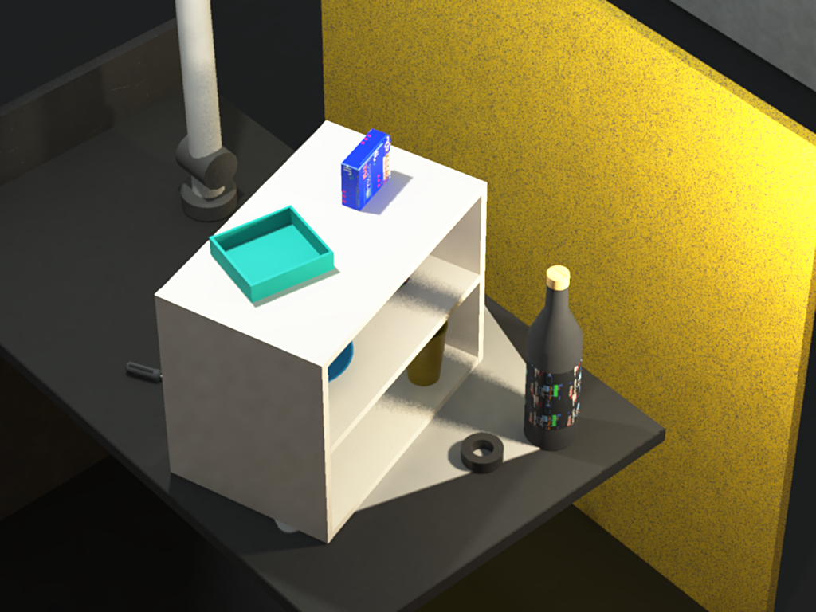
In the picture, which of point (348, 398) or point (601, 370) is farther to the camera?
point (601, 370)

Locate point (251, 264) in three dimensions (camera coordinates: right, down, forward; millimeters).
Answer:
(-206, -54, 3573)

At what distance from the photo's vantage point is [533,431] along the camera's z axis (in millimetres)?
3783

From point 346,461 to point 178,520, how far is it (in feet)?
3.13

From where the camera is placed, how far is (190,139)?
4.07m

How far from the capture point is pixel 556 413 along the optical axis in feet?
12.28

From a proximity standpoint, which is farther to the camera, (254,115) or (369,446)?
(254,115)

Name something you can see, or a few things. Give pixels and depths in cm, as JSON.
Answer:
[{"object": "bottle", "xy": [553, 369], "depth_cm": 368.5}, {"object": "box", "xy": [365, 170], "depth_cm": 362.3}]

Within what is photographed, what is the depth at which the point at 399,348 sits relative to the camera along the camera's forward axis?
3.69m

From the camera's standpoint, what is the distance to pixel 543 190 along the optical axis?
4292mm

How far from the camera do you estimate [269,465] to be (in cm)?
363.0

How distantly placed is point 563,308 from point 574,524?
3.505ft

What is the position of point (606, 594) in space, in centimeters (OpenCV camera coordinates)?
(33.1, 48.1, 452.7)

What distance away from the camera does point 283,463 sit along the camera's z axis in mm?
3610

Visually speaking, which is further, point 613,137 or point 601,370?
point 601,370

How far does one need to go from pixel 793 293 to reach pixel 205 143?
90.2 centimetres

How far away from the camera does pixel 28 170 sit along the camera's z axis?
4238 millimetres

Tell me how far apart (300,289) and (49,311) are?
608 mm
